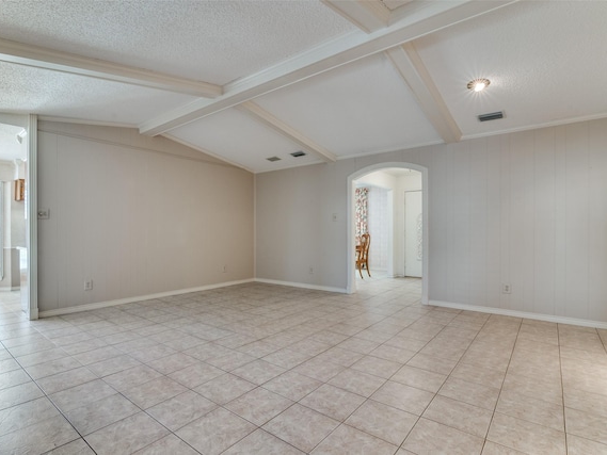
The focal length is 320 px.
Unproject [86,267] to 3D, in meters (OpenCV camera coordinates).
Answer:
(-3.13, 0.59, 4.54)

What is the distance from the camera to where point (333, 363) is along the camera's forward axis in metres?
2.78

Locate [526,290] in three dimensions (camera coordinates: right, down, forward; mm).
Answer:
(2892, 820, 4273)

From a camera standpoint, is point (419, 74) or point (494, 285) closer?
point (419, 74)

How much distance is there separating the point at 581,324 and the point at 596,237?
1.05 m

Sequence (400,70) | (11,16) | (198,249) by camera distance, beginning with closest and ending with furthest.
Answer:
(11,16), (400,70), (198,249)

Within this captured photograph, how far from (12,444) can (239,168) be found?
18.6 ft

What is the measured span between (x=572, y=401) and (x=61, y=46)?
15.4 ft

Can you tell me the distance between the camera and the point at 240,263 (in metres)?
6.81

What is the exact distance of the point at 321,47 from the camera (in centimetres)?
286

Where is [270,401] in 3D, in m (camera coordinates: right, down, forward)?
(-0.23, 1.18, 2.18)

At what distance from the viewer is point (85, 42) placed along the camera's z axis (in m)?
2.58

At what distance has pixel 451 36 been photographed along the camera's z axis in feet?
8.68

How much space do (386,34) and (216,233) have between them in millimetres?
4754

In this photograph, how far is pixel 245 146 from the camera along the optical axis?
5.65 metres

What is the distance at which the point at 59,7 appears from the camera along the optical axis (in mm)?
2153

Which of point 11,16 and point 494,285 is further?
point 494,285

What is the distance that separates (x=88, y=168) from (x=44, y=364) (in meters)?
2.90

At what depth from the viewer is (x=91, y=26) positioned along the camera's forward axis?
2376 mm

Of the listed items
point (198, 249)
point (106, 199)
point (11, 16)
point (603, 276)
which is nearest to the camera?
point (11, 16)

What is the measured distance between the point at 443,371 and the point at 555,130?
343 cm

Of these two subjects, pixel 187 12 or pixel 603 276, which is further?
pixel 603 276

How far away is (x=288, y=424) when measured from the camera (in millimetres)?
1918
